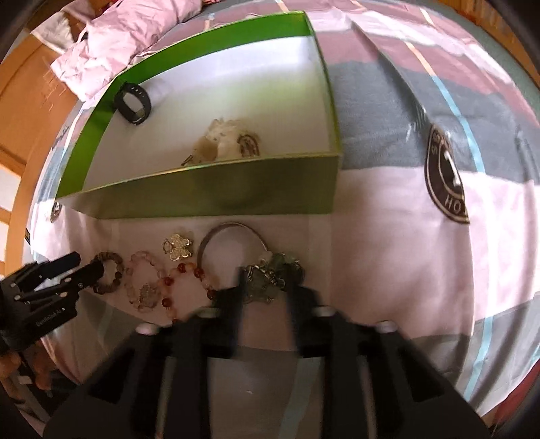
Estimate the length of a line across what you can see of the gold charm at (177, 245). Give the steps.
True size ≈ 2.2 cm
Opposite edges: (177, 233), (177, 260)
Size in the image = 260 - 233 = 27 px
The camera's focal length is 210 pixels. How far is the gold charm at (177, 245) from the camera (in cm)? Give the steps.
Distance = focal length · true size / size in the image = 210 · 2.2 / 27 = 17.1 cm
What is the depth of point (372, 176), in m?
0.141
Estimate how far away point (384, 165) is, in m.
0.141
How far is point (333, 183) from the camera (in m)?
0.098
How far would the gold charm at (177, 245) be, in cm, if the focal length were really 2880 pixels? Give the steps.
Distance = focal length · true size / size in the image = 2880 · 2.2 / 27 = 234.7 cm
